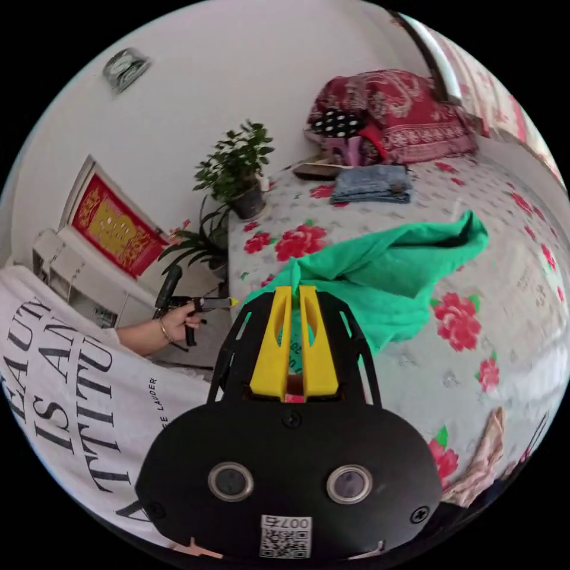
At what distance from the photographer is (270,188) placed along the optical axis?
45.38 inches

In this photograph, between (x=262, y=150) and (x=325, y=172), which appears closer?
(x=262, y=150)

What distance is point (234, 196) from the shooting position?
0.790 meters

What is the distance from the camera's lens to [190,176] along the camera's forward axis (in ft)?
3.245

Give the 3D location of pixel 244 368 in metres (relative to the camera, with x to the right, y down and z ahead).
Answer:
(-0.018, 0.034, 0.067)

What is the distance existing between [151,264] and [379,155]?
247.8 cm

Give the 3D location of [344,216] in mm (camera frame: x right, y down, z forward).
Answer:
(257, -321, 664)

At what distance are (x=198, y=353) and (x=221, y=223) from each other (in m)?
1.575

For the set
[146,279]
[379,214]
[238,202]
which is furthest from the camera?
[146,279]

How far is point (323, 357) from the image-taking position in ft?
0.228

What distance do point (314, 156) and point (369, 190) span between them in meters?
0.871

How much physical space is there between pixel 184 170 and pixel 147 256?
1.213 metres

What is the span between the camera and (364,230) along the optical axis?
22.86 inches

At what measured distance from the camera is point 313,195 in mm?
853

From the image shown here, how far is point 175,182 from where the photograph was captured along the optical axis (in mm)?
979

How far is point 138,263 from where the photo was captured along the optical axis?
5.196ft

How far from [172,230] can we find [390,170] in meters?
1.553

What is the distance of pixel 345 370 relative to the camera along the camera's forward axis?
6.4 cm

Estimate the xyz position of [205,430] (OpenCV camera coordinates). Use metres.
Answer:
(-0.026, 0.046, 0.039)

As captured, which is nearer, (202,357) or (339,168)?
(339,168)

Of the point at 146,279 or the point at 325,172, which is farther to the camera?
the point at 146,279

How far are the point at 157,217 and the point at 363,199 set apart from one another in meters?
1.597

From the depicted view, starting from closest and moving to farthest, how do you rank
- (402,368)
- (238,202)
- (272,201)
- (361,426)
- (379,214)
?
(361,426) → (402,368) → (379,214) → (238,202) → (272,201)
